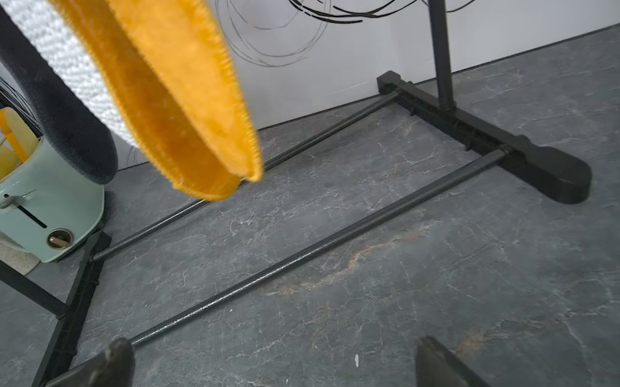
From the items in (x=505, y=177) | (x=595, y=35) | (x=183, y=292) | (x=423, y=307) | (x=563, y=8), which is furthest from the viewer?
(x=563, y=8)

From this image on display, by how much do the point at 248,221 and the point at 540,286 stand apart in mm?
311

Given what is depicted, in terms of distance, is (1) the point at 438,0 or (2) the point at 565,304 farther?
(1) the point at 438,0

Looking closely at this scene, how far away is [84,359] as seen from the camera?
349 millimetres

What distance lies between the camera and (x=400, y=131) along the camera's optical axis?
16.88 inches

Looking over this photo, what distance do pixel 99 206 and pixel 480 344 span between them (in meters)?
0.635

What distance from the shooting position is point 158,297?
1.240 feet

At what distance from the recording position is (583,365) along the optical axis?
0.216 m

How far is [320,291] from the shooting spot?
1.012 feet

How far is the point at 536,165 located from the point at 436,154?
0.101 metres

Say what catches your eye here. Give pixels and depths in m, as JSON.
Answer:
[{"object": "mint toaster", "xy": [40, 198], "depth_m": 0.455}]

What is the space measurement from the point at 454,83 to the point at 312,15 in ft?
0.808

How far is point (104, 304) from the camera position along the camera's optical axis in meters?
0.405

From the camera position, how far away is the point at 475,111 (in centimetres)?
40.3

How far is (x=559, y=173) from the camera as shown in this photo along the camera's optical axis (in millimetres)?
282

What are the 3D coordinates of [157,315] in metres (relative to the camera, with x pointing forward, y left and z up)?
(0.357, 0.193, -0.143)

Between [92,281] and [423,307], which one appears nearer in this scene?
[423,307]

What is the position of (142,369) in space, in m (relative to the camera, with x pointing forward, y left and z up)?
(0.315, 0.186, -0.181)
